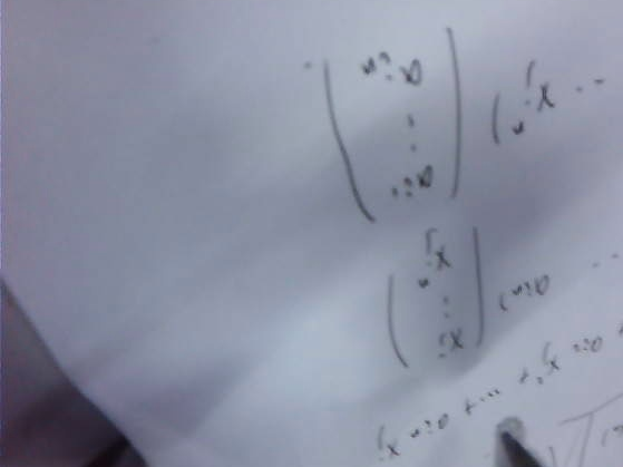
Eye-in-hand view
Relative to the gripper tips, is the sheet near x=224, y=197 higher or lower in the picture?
The sheet near x=224, y=197 is higher in the picture.
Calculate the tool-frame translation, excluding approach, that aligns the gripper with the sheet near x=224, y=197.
It's 1.3 centimeters left and 4.5 centimeters up in the gripper's frame.
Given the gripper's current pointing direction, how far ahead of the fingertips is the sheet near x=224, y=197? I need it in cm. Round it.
Roughly 1 centimeter.
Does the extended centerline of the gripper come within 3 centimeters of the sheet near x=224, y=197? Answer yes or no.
No
